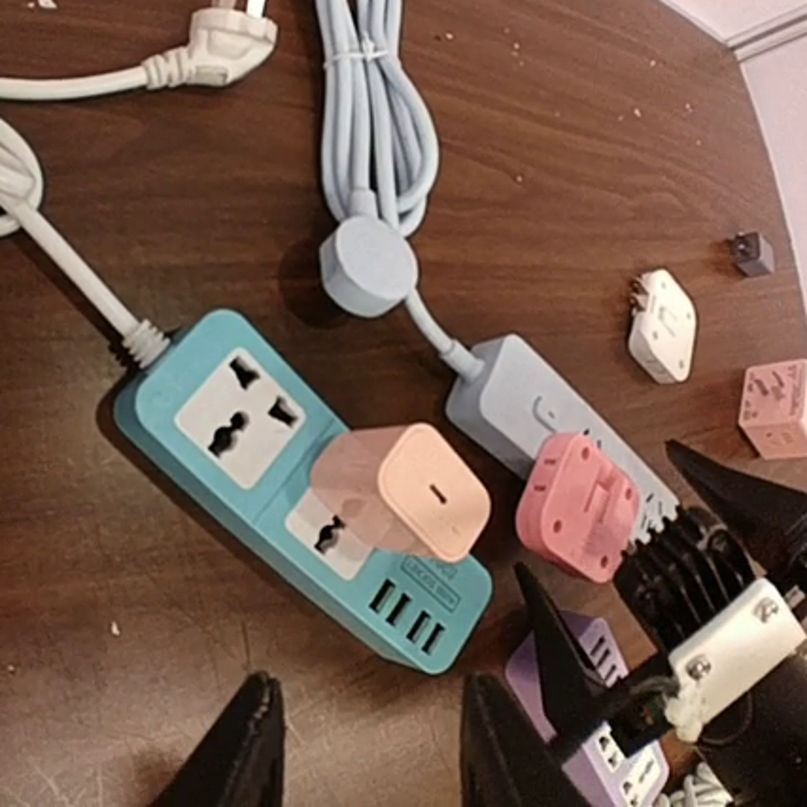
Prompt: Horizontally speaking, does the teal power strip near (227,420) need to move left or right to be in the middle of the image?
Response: right

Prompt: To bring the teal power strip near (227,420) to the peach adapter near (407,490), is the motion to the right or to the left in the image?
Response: right

